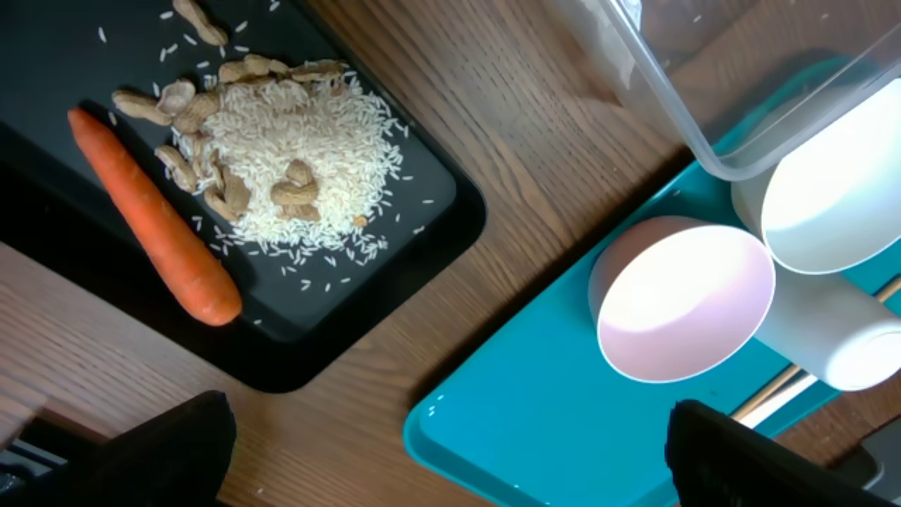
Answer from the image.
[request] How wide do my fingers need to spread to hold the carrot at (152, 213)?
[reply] ~0.9 in.
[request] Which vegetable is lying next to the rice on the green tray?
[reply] It's a carrot, but the tray it's lying on is black, not green.
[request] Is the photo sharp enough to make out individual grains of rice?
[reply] Yes, many separate grains can be made out, especially around the edge of the pile.
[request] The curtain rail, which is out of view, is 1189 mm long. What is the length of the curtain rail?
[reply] The curtain rail is 1189 mm long.
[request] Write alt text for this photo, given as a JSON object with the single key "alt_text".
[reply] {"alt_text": "Top-down view of a wooden surface with a black tray holding a carrot, peanuts and white rice, beside a blue tray with cups and a clear plastic container."}
